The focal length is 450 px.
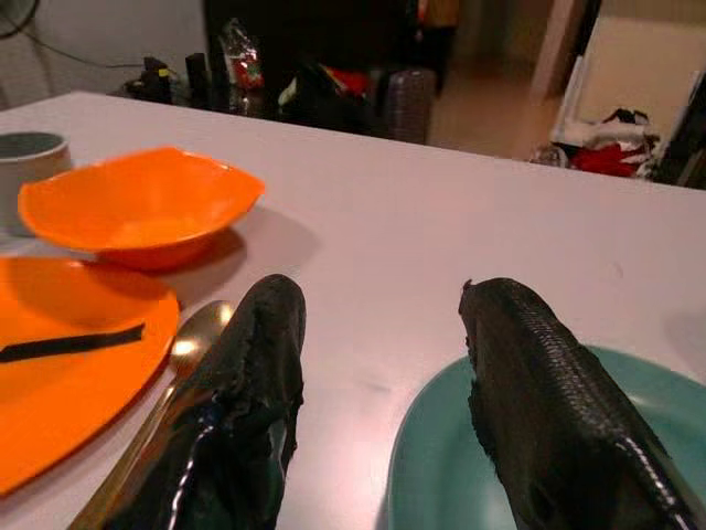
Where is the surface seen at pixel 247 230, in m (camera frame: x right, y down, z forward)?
(-0.098, -0.029, 0.418)

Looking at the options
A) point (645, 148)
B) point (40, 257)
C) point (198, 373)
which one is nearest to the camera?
point (198, 373)

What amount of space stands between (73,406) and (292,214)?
0.837 feet

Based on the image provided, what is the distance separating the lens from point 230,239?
0.404m

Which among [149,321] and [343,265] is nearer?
[149,321]

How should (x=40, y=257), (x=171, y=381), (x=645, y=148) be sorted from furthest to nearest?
1. (x=645, y=148)
2. (x=40, y=257)
3. (x=171, y=381)

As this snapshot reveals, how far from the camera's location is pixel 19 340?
0.288 metres

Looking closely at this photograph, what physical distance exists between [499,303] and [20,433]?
0.263m

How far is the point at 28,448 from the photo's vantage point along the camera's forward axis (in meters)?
0.225

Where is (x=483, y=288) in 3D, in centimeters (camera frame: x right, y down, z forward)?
(2.7, 0.6, 9.2)

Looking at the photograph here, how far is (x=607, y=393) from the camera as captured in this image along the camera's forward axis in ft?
0.200

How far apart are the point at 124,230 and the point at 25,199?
77 mm

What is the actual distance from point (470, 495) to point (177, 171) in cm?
36.3

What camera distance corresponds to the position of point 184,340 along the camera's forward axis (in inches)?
11.13

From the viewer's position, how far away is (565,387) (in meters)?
0.063

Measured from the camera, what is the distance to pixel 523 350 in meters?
0.072

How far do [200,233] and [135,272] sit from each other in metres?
0.065

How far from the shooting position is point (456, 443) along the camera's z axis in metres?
0.230

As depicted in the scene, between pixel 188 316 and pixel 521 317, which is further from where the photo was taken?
pixel 188 316

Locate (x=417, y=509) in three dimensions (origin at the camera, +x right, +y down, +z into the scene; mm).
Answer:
(27, 106, 193)

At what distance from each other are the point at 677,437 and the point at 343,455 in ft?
0.590

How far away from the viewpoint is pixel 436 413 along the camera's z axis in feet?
0.761

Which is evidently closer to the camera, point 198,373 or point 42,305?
point 198,373
